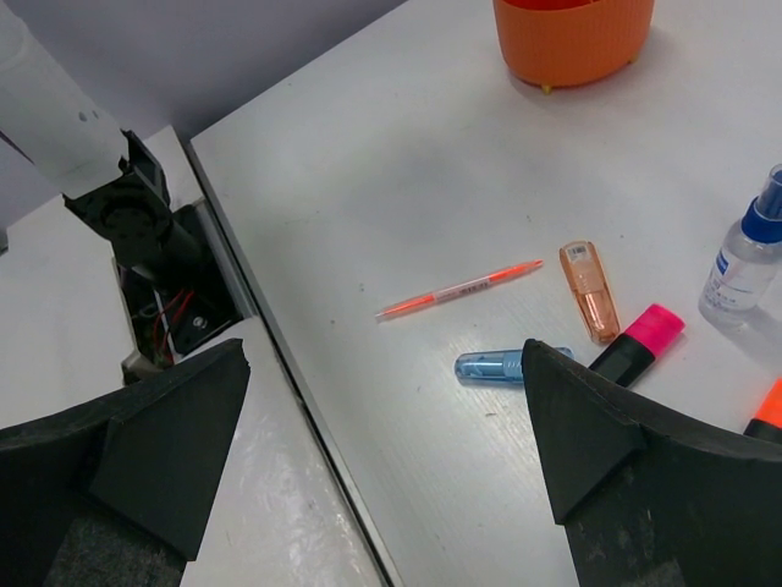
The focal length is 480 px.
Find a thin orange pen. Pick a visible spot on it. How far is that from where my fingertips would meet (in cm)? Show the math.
Where the fingertips would meet: pixel (382, 351), depth ≈ 14.9 cm
Thin orange pen: pixel (446, 294), depth ≈ 39.9 cm
Forward = object depth - fingertip depth = 39.9 - 14.9 = 25.0 cm
Right of the fingertips ≈ 4.3 cm
Down from the fingertips ≈ -1.6 cm
Straight-line distance = √(forward² + right² + down²) = √(25.0² + 4.3² + (-1.6)²) = 25.4 cm
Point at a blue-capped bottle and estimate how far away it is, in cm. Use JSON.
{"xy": [748, 259], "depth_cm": 26.6}
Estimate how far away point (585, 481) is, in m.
0.098
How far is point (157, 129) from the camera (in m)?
0.679
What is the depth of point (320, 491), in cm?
34.4
